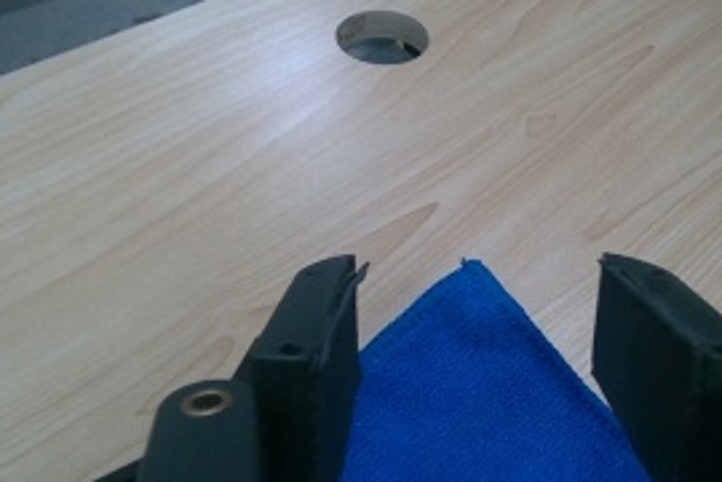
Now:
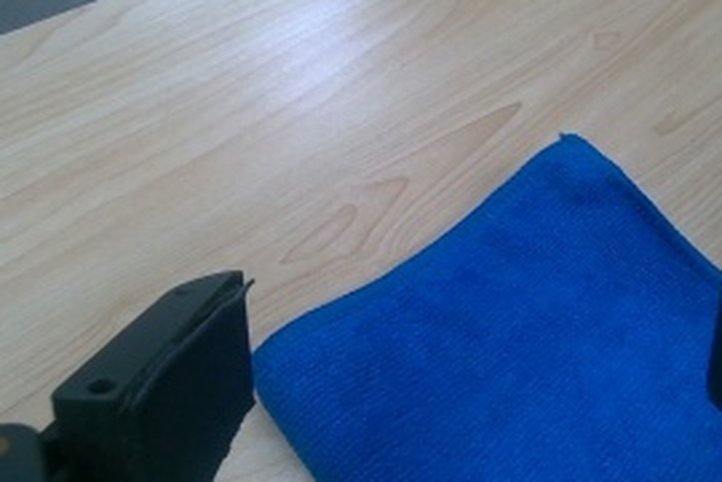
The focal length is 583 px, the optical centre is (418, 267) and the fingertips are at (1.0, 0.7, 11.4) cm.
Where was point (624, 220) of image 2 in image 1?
[527, 369]
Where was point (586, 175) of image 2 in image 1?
[486, 314]
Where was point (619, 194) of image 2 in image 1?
[521, 338]
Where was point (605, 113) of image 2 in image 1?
[531, 214]
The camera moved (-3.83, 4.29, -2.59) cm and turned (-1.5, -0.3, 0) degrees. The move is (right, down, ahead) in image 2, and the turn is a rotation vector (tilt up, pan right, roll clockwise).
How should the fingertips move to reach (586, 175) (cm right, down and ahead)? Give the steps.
Same point in image 1: (486, 314)
Lens distortion: small
With the camera's turn undone = (486, 314) rotated by (1.5, 0.3, 0) degrees = (489, 299)
Disparity in y = 299 - 175 = 124 px
Pixels from centre = 299 - 267 = 32 px
Depth = (focal length · move down - pixels from centre · move ahead) / disparity = (583 · 4.29 - 32 · (-2.59)) / 124 = (2501.07 - (-82.88)) / 124 = 2583.95 / 124 = 20.8 cm
Right of the camera = (x - centre x) · depth / focal length = (586 - 418) · 20.8 / 583 = 6.0 cm
Down from the camera = (y - centre y) · depth / focal length = (175 - 267) · 20.8 / 583 = -3.3 cm
From the fingertips = (right, down, depth) - fingertips = (6.0, -3.3, 20.8) - (1.0, 0.7, 11.4) = (5.0, -4.0, 9.4) cm
Between the fingers? no
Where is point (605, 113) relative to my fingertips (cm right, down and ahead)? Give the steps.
Same point in image 1: (531, 214)
Lens distortion: small
With the camera's turn undone = (531, 214) rotated by (1.5, 0.3, 0) degrees = (534, 199)
Disparity in y = 199 - 113 = 86 px
Pixels from centre = 199 - 267 = -68 px
Depth = (focal length · move down - pixels from centre · move ahead) / disparity = (583 · 4.29 - (-68) · (-2.59)) / 86 = (2501.07 - 176.12) / 86 = 2324.95 / 86 = 27.0 cm
Right of the camera = (x - centre x) · depth / focal length = (605 - 418) · 27.0 / 583 = 8.7 cm
Down from the camera = (y - centre y) · depth / focal length = (113 - 267) · 27.0 / 583 = -7.1 cm
From the fingertips = (right, down, depth) - fingertips = (8.7, -7.1, 27.0) - (1.0, 0.7, 11.4) = (7.7, -7.8, 15.6) cm
Between the fingers? no
